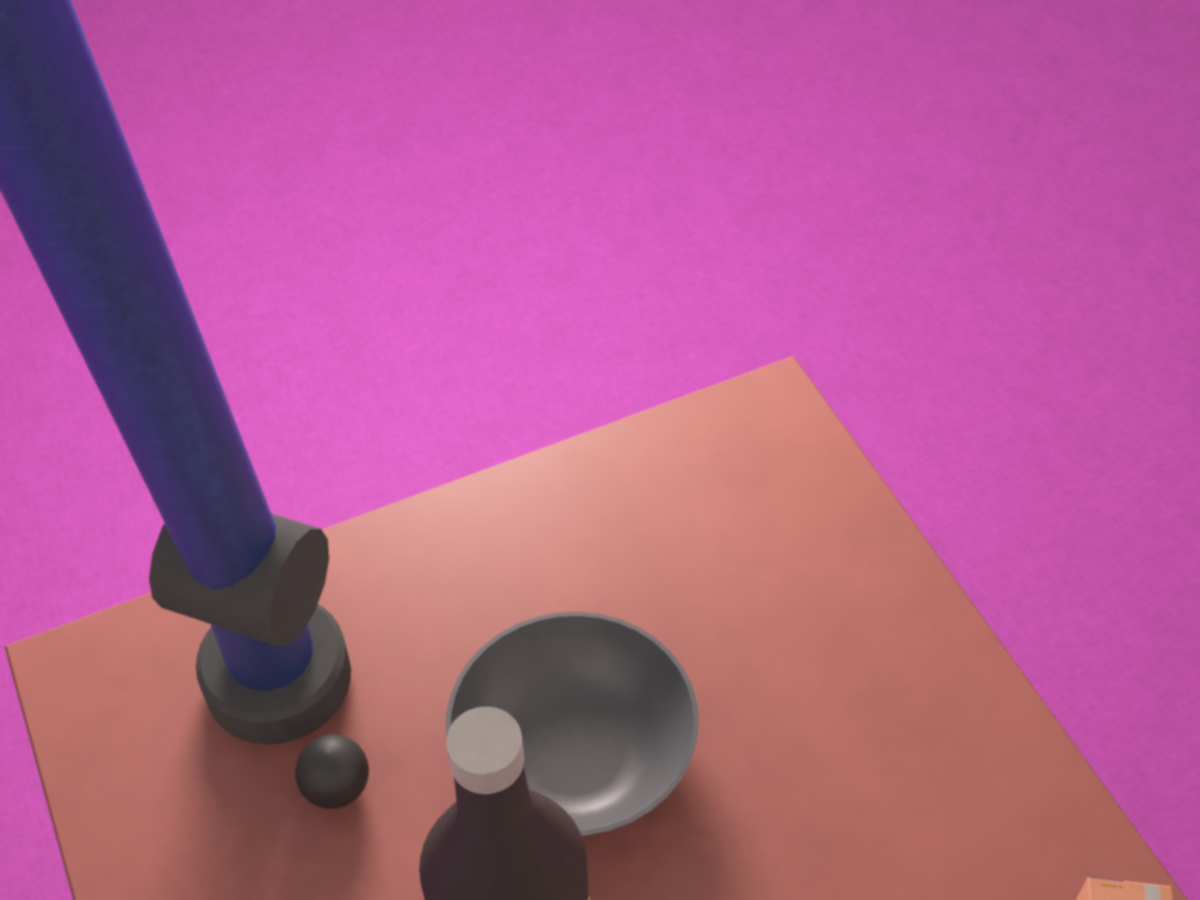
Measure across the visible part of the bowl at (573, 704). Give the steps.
Physical size ≈ 14.3 cm
Edge pixels: (486, 643), (680, 779)
Apparent size = √((680 - 486)² + (779 - 643)²) = 237 px
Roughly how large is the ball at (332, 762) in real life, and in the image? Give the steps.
Physical size ≈ 4.2 cm
Edge pixels: (332, 734), (332, 808)
Apparent size = 808 - 734 = 74 px
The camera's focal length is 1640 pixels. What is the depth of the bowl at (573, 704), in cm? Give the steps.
Depth = focal length × physical size / apparent size = 1640 × 14.3 / 237 = 99.0 cm
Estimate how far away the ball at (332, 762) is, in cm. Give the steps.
Depth = focal length × physical size / apparent size = 1640 × 4.2 / 74 = 93.1 cm
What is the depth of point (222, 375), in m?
2.174
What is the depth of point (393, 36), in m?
2.619
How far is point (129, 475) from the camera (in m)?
2.072
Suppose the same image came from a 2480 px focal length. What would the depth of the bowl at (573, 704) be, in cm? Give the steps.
Depth = focal length × physical size / apparent size = 2480 × 14.3 / 237 = 149.6 cm
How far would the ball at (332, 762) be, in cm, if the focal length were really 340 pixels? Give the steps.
Depth = focal length × physical size / apparent size = 340 × 4.2 / 74 = 19.3 cm
